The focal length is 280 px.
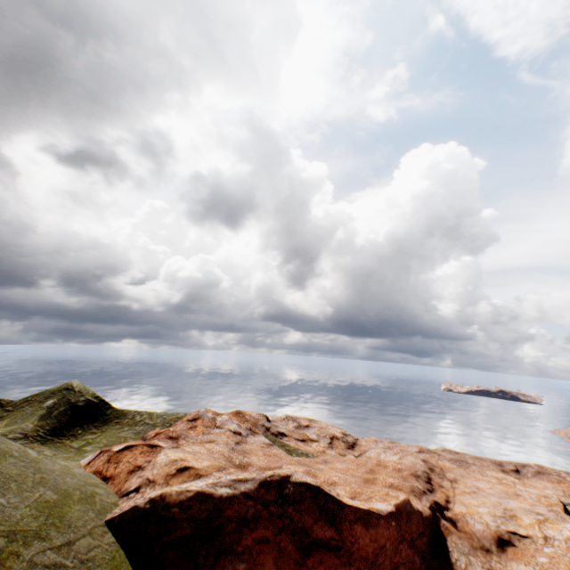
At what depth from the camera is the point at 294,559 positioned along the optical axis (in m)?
15.1

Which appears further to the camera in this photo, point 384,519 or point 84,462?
point 84,462

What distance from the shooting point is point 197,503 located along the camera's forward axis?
1466cm

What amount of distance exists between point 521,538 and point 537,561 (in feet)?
10.2

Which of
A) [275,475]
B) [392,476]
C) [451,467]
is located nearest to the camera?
[275,475]

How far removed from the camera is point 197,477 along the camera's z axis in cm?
1658

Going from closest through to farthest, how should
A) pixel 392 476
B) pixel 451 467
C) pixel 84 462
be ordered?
1. pixel 84 462
2. pixel 392 476
3. pixel 451 467

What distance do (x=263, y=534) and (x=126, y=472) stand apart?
29.3 ft

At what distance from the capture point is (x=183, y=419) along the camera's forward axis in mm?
29188

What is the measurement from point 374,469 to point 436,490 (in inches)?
260

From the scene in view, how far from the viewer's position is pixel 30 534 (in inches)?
413

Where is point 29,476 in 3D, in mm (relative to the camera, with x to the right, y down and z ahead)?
(-11296, 8457, 12617)

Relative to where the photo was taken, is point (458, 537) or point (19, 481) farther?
point (458, 537)

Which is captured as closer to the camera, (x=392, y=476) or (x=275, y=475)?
(x=275, y=475)

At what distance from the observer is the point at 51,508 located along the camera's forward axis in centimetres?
1185

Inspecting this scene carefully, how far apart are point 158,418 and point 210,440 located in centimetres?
1071

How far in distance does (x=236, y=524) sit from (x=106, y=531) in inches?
239

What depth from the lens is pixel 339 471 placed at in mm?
29609

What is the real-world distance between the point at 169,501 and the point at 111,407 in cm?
2171

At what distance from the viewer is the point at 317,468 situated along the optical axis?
28.4m

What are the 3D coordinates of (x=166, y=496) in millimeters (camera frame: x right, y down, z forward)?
(-5942, 10652, 14352)

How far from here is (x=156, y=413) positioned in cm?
3170

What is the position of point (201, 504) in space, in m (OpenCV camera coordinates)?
(-4.30, 11.34, 14.72)
